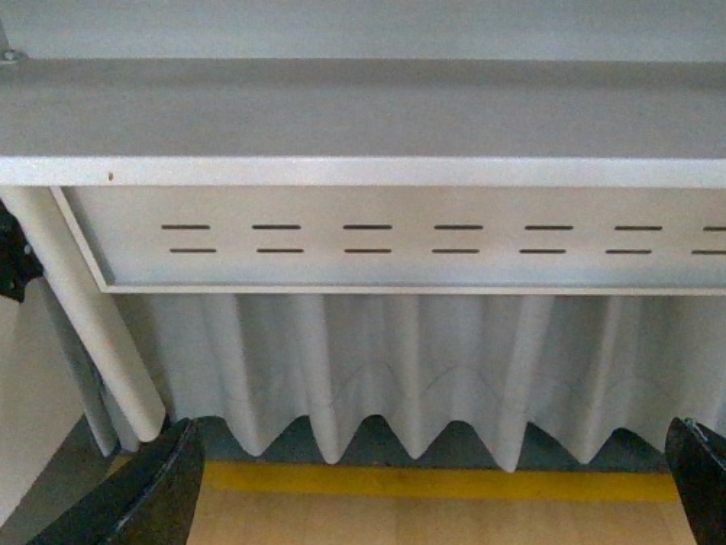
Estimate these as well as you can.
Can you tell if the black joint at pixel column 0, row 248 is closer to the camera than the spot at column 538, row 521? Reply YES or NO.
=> YES
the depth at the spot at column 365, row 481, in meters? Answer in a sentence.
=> The spot at column 365, row 481 appears at a camera distance of 0.802 m.
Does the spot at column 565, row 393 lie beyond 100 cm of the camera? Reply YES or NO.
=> NO
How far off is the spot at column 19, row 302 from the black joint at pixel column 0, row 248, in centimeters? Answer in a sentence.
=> The spot at column 19, row 302 lies at a distance from the black joint at pixel column 0, row 248 of about 5.0 cm.
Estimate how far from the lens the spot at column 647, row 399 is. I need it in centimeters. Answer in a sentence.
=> The depth of the spot at column 647, row 399 is 72.9 cm.
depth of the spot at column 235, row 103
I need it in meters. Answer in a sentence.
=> The spot at column 235, row 103 sits 0.468 m from the camera.
